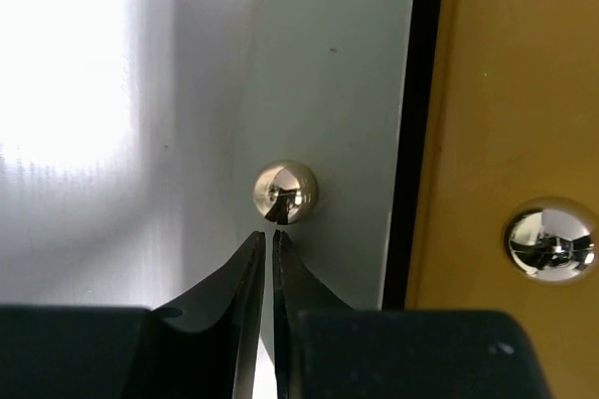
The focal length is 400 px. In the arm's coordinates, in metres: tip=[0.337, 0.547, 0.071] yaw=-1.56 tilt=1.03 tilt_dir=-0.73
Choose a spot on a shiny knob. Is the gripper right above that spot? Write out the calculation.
Shiny knob: pixel (285, 192)
Going straight down, the gripper lands at: (191, 217)
Gap right in the image ≈ -0.007 m (measured in the arm's xy plane; from this camera angle, the point appears right of the landing spot)
Gap up in the image ≈ 0.021 m
Image right, in the arm's axes = (cos(yaw), sin(yaw)) = (cos(-1.56), sin(-1.56)) = (0.011, -1.000)
Image up, in the arm's axes = (-sin(yaw), cos(yaw)) = (1.000, 0.011)
Move = gap right · image right + gap up · image up = -0.007 · (0.011, -1.000) + 0.021 · (1.000, 0.011) = (0.021, 0.007) m
Goal = tip + move = (0.337, 0.547) + (0.021, 0.007) = (0.358, 0.554) m
Length of the move = √(0.021² + 0.007²) = 0.022 m
Lined up (within 0.02 m)? 0.022 ≥ 0.02, so no
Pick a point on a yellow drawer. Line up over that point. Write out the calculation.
Yellow drawer: pixel (506, 100)
Going straight down, the gripper lands at: (191, 217)
Gap right in the image ≈ 0.014 m
Gap up in the image ≈ 0.051 m
Image right, in the arm's axes = (cos(yaw), sin(yaw)) = (cos(-1.56), sin(-1.56)) = (0.011, -1.000)
Image up, in the arm's axes = (-sin(yaw), cos(yaw)) = (1.000, 0.011)
Move = gap right · image right + gap up · image up = 0.014 · (0.011, -1.000) + 0.051 · (1.000, 0.011) = (0.051, -0.013) m
Goal = tip + move = (0.337, 0.547) + (0.051, -0.013) = (0.388, 0.534) m
Length of the move = √(0.051² + (-0.013)²) = 0.053 m
Lined up before moving (within 0.02 m)? 0.053 ≥ 0.02, so no
